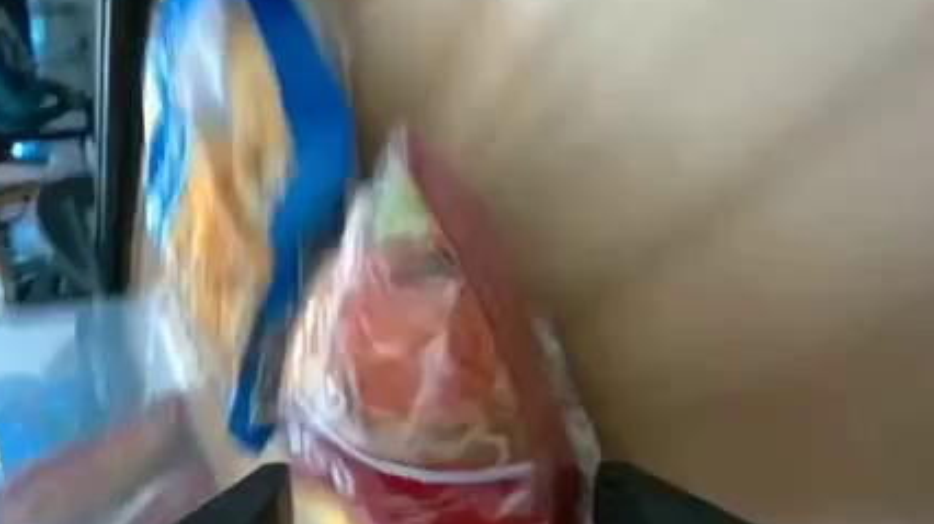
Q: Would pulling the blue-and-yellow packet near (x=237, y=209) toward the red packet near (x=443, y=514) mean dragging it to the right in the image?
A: yes
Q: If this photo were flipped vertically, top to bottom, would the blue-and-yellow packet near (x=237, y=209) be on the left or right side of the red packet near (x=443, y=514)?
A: left
